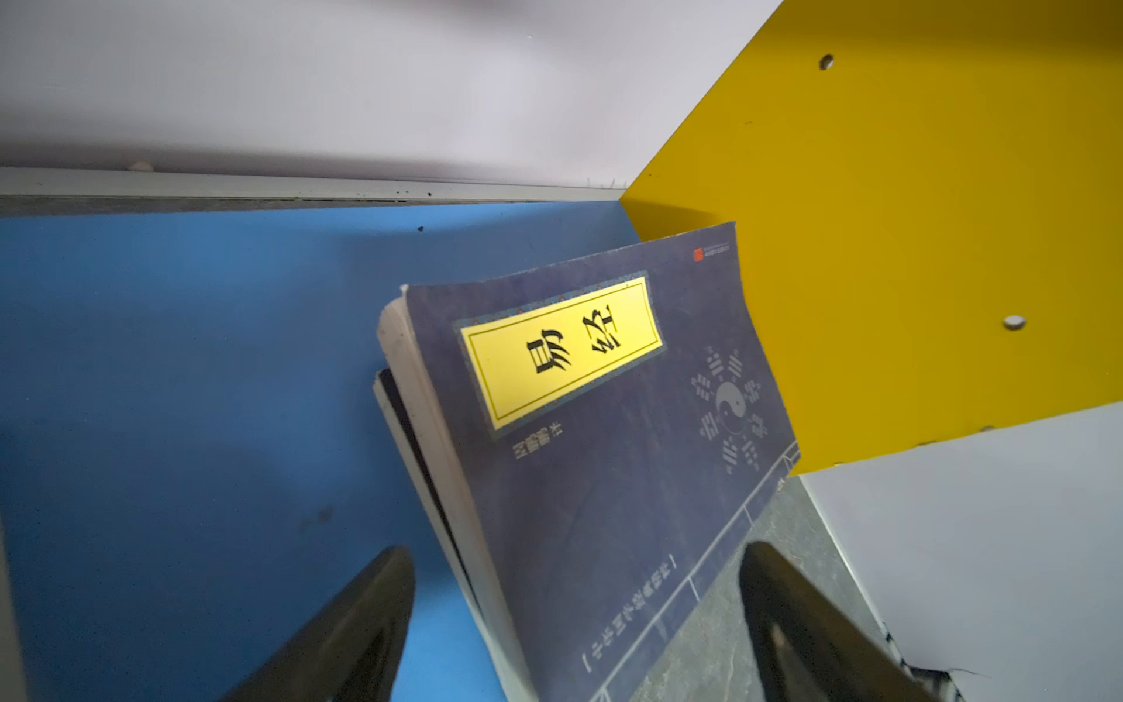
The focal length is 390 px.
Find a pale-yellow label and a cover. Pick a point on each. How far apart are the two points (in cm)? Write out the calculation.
Pale-yellow label: pixel (540, 352), depth ≈ 13.5 cm
Cover: pixel (598, 367), depth ≈ 14.8 cm
Offset across the image ≈ 2.2 cm
Depth offset = 14.8 − 13.5 = 1.3 cm
Straight-line distance = √(offset across the image² + depth offset²) = √(2.2² + 1.3²) = 2.6 cm
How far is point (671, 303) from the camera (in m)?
0.178
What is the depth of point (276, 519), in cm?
11.6
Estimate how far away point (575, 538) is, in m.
0.127
